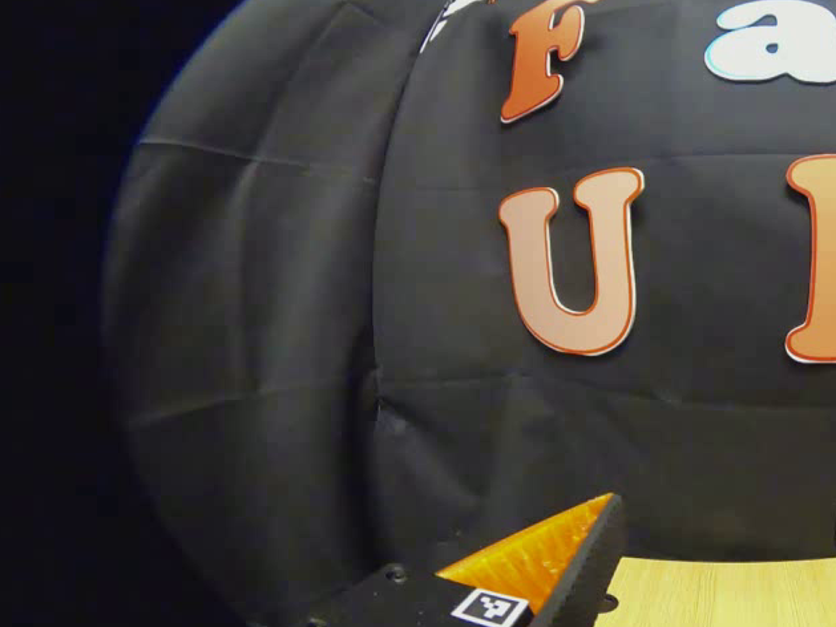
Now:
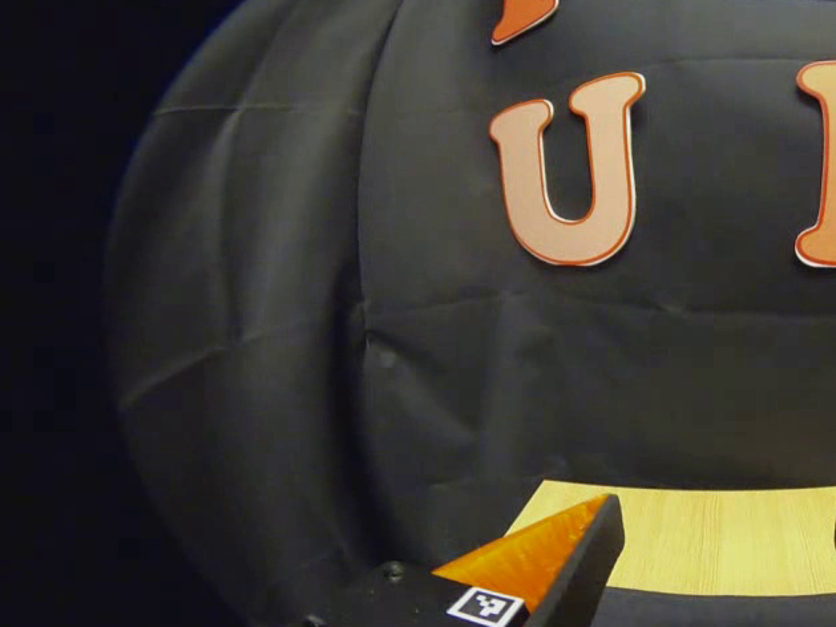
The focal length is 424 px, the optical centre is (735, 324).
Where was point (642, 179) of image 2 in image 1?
[642, 276]
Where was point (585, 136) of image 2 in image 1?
[588, 229]
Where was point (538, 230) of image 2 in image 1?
[545, 318]
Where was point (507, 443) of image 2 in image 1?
[510, 511]
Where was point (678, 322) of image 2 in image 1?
[676, 410]
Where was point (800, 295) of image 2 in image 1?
[791, 388]
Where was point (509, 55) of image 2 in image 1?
[517, 134]
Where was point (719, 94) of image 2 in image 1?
[714, 192]
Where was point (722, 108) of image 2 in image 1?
[716, 205]
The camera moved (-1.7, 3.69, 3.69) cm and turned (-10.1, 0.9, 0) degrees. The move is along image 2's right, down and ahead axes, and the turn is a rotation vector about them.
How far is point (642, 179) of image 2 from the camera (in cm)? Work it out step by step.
In image 1: (642, 276)
Lens distortion: too large to triangulate
Depth by eye ≈ 52.5 cm
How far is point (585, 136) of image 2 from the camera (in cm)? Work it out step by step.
In image 1: (588, 229)
Lens distortion: too large to triangulate
Depth by eye ≈ 52.0 cm
